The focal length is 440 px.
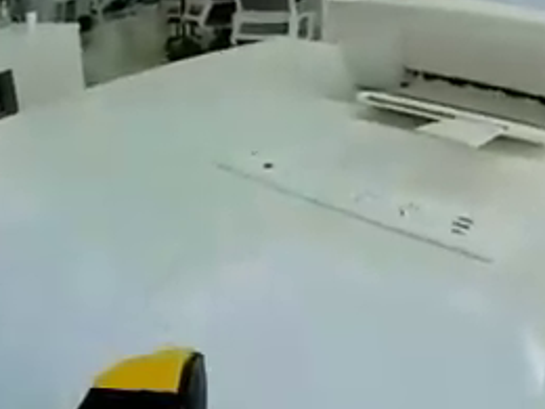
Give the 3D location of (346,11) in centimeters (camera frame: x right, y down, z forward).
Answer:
(9.8, -27.7, 58.8)

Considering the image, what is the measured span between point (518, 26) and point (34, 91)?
2.10m

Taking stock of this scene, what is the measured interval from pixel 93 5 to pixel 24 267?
5.46 m

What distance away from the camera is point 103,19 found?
15.915 ft

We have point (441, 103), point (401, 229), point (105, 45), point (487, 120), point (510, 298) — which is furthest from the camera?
point (105, 45)

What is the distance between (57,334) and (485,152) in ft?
1.46

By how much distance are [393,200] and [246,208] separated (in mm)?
127

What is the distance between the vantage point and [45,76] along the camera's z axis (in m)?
1.90

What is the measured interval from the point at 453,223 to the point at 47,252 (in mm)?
336

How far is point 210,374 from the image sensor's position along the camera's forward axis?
0.23 meters

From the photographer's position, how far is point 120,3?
489.5 cm

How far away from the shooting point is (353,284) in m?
0.29

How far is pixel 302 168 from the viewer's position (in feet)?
1.44

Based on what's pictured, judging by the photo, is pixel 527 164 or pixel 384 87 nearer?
pixel 527 164

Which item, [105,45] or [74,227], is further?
[105,45]

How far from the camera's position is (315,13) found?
10.743 feet

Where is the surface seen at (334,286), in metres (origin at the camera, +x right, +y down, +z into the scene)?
(0.039, 0.054, 0.286)

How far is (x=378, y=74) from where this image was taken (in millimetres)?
639

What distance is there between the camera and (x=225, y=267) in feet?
1.02

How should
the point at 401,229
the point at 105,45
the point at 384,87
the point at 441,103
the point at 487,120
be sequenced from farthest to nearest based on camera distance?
the point at 105,45 > the point at 384,87 > the point at 441,103 > the point at 487,120 > the point at 401,229

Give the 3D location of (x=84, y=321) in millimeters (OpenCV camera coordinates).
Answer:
(-127, 77, 267)

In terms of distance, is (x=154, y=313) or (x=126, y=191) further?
(x=126, y=191)

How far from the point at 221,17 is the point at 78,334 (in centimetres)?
359.7
